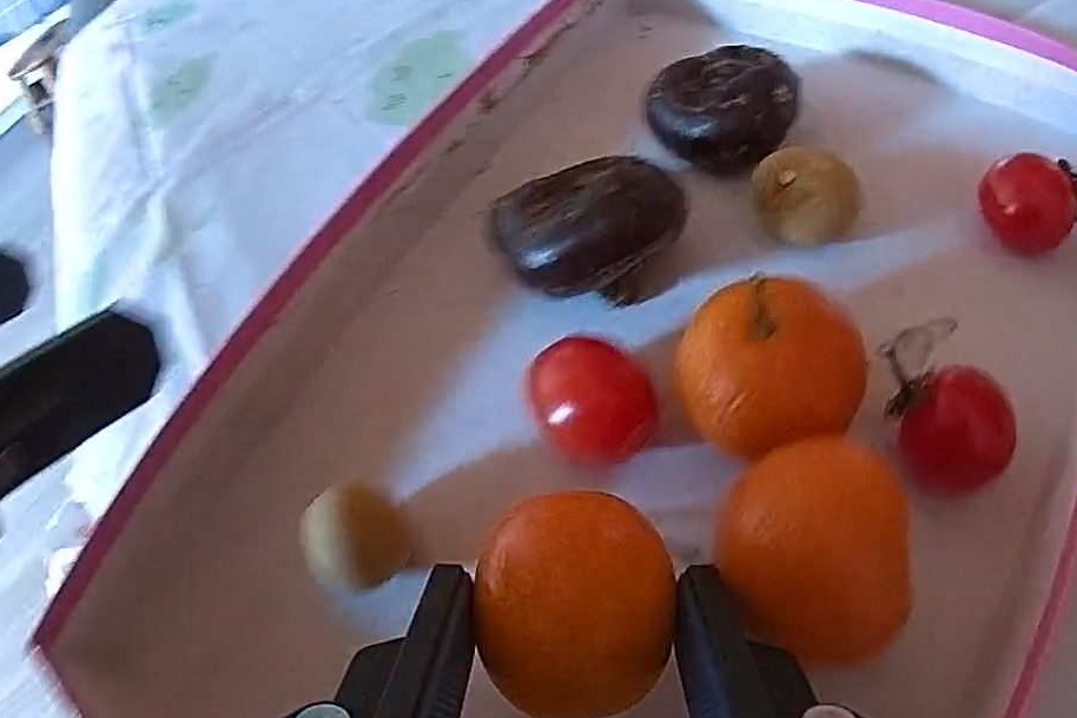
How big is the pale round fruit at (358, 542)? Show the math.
True size ≈ 2.4 cm
Edges: (342, 484), (372, 590)
Apparent size = √((372 − 342)² + (590 − 484)²) = 110 px
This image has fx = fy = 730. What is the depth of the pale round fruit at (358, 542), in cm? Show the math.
Distance = focal length × true size / apparent size = 730 × 2.4 / 110 = 15.9 cm
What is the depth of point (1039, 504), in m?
0.139
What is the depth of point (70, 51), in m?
0.449
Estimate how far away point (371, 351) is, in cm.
19.5
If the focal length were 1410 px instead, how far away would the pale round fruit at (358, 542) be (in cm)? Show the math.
Distance = focal length × true size / apparent size = 1410 × 2.4 / 110 = 30.8 cm
